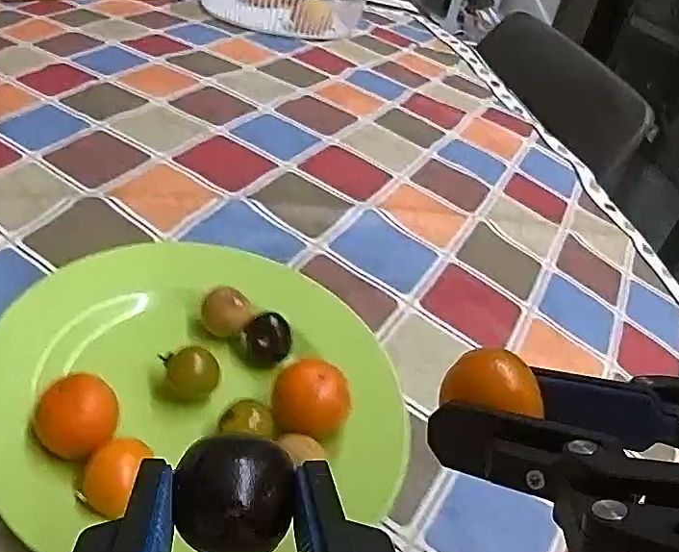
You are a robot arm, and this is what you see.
the dark fruit at <236, 499> camera depth:
0.105 meters
depth at the surface at <435, 244>:
0.464 meters
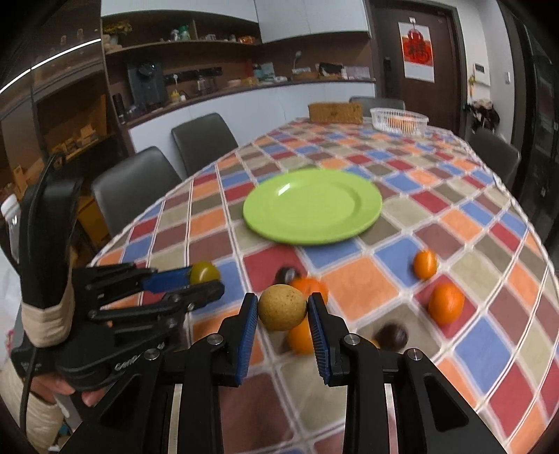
the tan ball fruit at <282, 307> camera depth:
0.113 meters
depth at the surface at <131, 313>:
0.095 meters
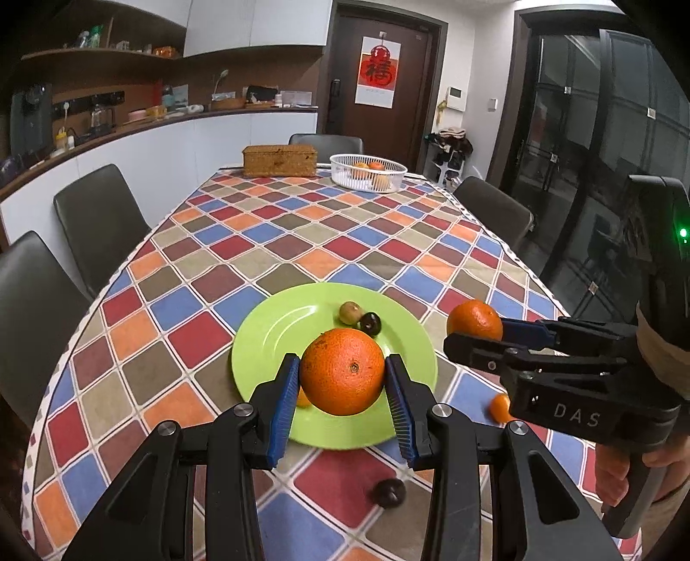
the dining table at <328, 225> camera depth:
0.551 meters
depth at the white basket at <369, 173>:
0.730 meters
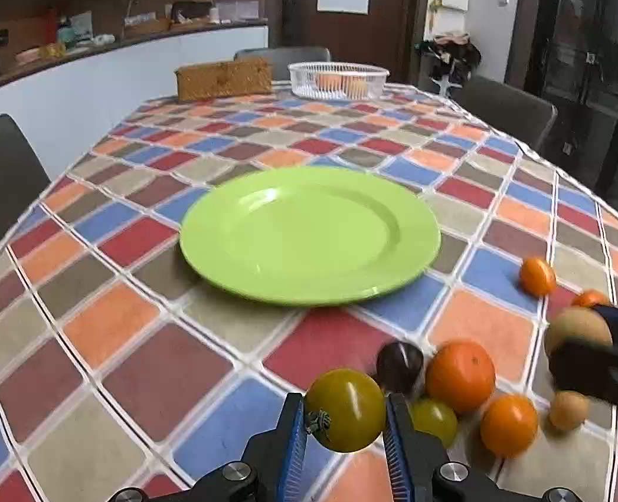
the bench at <113, 336> camera depth:
0.225 meters
depth at the green tomato at <346, 410>:
0.100 meters
